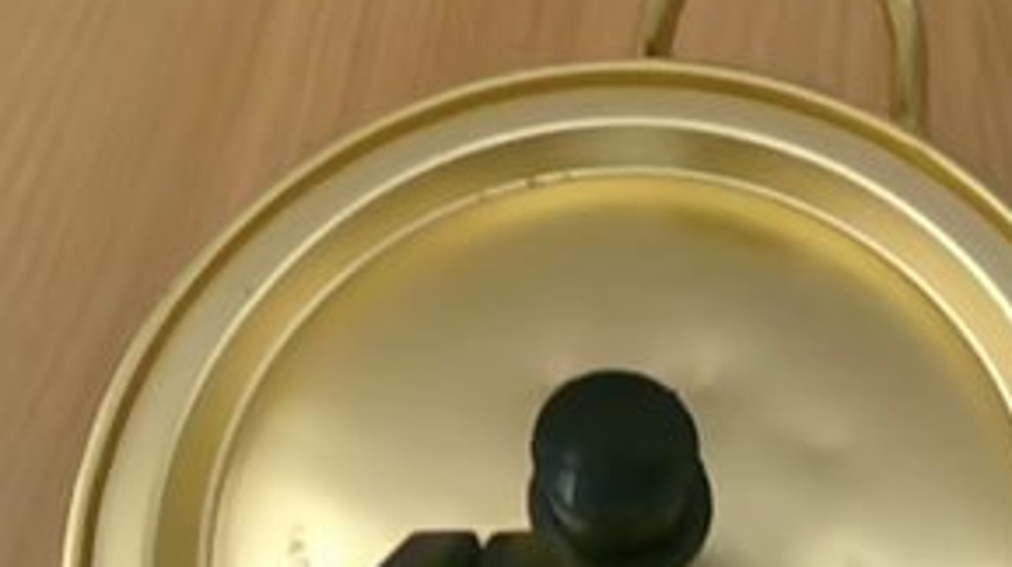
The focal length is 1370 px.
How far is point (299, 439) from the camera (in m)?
0.221
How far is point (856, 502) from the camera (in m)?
0.210
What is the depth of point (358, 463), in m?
0.218
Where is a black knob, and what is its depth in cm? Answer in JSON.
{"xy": [621, 488], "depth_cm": 18.6}
